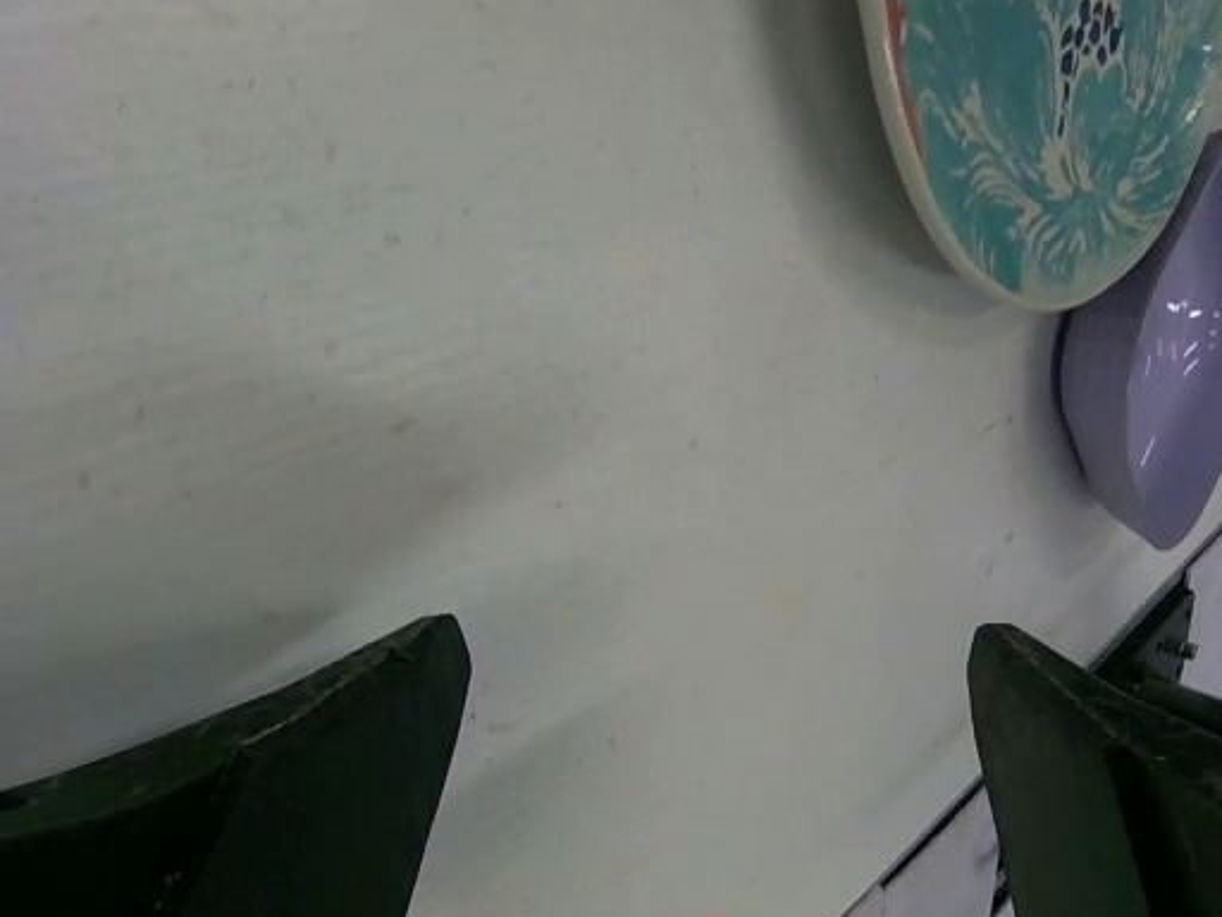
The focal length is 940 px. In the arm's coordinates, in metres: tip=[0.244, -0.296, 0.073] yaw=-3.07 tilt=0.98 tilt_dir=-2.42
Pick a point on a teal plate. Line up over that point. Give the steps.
Teal plate: pixel (1046, 84)
Going straight down, the gripper lands at: (510, 561)
Gap right in the image ≈ 0.178 m
Gap up in the image ≈ 0.095 m
Image right, in the arm's axes = (cos(yaw), sin(yaw)) = (cos(-3.07), sin(-3.07)) = (-0.997, -0.072)
Image up, in the arm's axes = (-sin(yaw), cos(yaw)) = (0.072, -0.997)
Move = gap right · image right + gap up · image up = 0.178 · (-0.997, -0.072) + 0.095 · (0.072, -0.997) = (-0.171, -0.108) m
Target = tip + move = (0.244, -0.296) + (-0.171, -0.108) = (0.073, -0.404) m
Distance to move = √((-0.171)² + (-0.108)²) = 0.202 m
Lined up already (within 0.02 m)? 0.202 ≥ 0.02, so no
